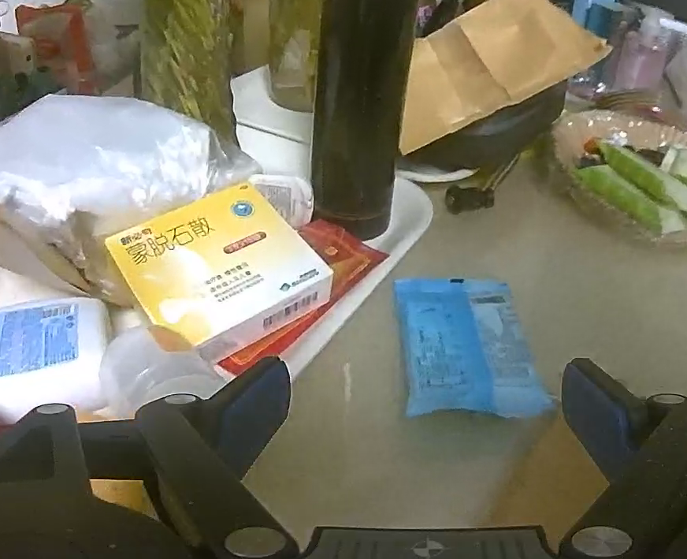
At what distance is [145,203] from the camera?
363 mm

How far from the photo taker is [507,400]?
30.6cm

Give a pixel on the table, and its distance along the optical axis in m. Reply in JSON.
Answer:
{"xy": [629, 292], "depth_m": 0.415}

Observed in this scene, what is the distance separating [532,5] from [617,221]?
223 millimetres

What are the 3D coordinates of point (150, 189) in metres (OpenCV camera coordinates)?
(-0.127, -0.056, 0.365)

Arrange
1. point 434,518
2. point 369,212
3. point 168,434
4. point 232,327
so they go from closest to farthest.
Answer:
point 168,434 < point 434,518 < point 232,327 < point 369,212

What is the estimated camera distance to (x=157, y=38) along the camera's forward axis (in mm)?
391

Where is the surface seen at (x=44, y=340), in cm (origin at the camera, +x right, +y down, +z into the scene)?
(-16.0, 3.4, 28.2)

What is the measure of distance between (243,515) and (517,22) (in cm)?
52.9

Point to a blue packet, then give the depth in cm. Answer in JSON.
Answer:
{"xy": [468, 348], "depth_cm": 33.7}

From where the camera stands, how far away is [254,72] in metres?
0.683

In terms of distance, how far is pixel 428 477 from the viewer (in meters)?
0.292

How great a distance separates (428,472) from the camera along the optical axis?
29.4 cm

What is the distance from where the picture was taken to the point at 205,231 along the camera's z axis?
0.364 metres

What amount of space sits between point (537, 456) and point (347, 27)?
0.280 meters

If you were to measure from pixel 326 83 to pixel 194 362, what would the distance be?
21.5 centimetres

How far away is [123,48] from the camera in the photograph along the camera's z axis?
70.7 centimetres

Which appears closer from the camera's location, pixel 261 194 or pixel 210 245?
pixel 210 245

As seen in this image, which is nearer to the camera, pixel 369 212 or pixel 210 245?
pixel 210 245
